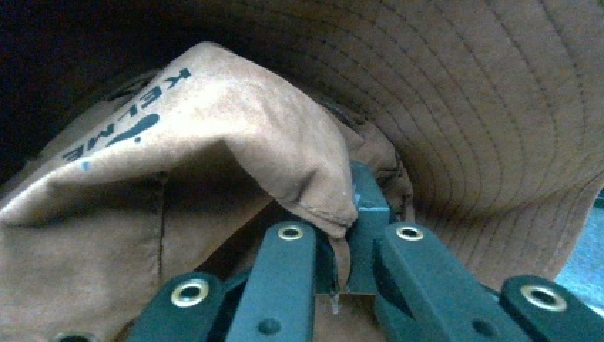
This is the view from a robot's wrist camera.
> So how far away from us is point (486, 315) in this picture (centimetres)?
Maybe 5.1 cm.
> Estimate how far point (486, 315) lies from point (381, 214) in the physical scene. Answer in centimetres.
About 4.1 cm, straight-line.
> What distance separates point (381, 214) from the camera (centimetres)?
9.0 cm.
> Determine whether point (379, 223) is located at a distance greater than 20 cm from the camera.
No
